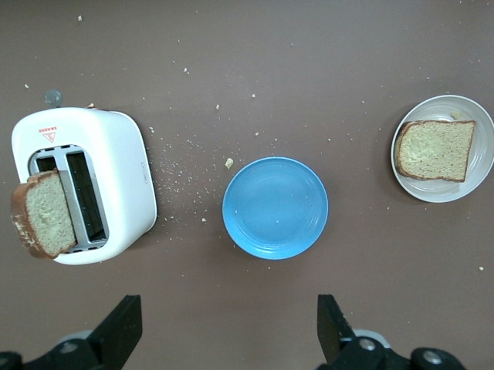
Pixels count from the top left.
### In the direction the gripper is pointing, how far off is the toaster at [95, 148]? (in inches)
9.6 in

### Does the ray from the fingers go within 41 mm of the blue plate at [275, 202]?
no

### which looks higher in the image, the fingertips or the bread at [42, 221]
the bread at [42, 221]

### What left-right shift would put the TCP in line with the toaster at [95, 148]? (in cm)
left 19.7 cm

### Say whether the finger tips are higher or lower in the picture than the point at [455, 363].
higher

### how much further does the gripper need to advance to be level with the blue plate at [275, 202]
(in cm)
41.3 cm

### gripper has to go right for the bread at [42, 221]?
no

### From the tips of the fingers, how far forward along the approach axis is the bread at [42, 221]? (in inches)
7.9 in

